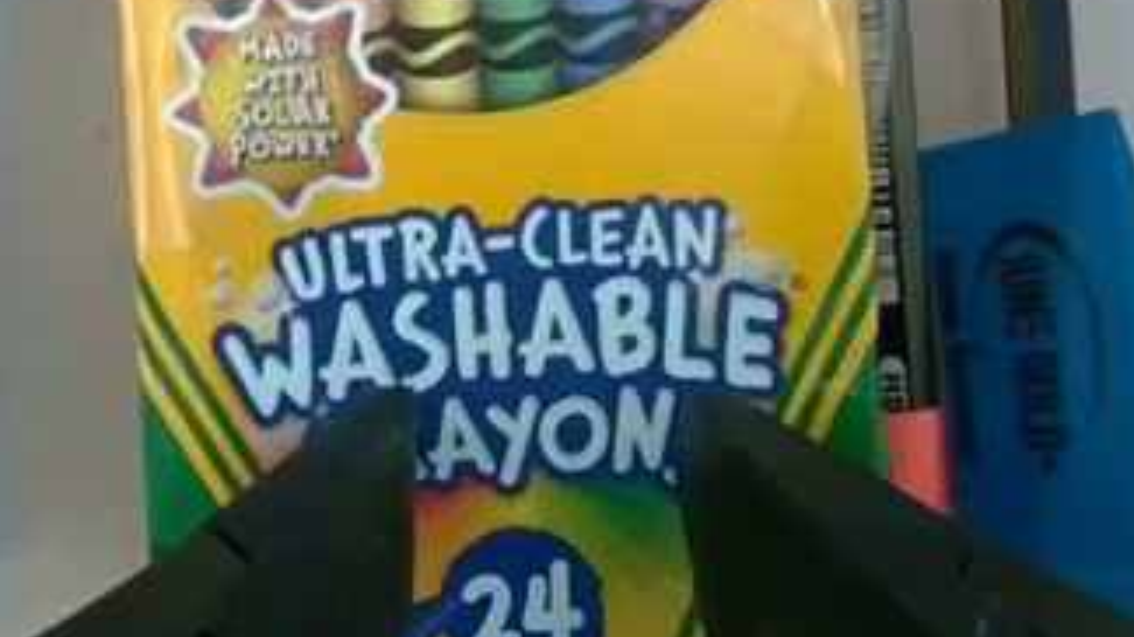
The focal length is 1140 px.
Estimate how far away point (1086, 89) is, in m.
0.131
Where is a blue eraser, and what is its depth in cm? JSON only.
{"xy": [1037, 211], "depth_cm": 11.7}
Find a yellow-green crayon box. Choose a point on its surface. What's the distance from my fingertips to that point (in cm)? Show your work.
Where the fingertips would meet: at (556, 451), depth ≈ 11.0 cm
Yellow-green crayon box: at (498, 166), depth ≈ 10.0 cm
Forward = object depth - fingertip depth = 10.0 - 11.0 = -1.0 cm
Right of the fingertips ≈ -0.6 cm
Down from the fingertips ≈ -2.7 cm
Total distance = √(forward² + right² + down²) = √((-1.0)² + (-0.6)² + (-2.7)²) = 2.9 cm
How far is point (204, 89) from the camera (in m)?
0.103
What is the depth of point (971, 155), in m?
0.123
